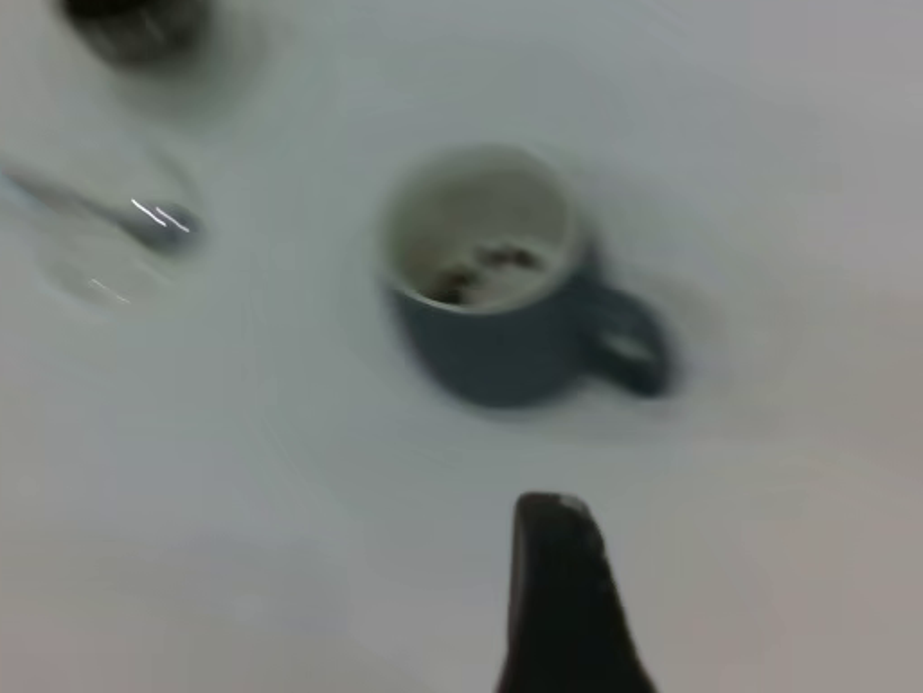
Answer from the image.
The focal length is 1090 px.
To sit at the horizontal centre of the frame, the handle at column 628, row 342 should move left.
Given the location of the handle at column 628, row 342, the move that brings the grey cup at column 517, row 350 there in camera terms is 4.0 cm right, 0.3 cm up and 0.1 cm forward.
